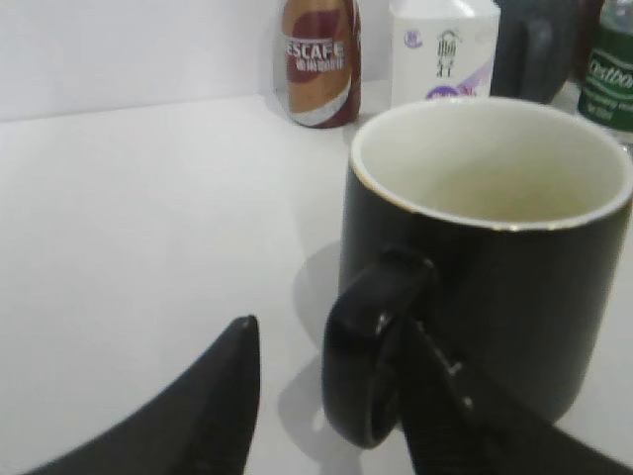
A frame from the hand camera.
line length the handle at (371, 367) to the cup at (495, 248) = 4.0cm.
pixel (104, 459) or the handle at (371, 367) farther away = The handle at (371, 367).
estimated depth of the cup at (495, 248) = 11.3cm.
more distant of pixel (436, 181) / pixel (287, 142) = Pixel (287, 142).
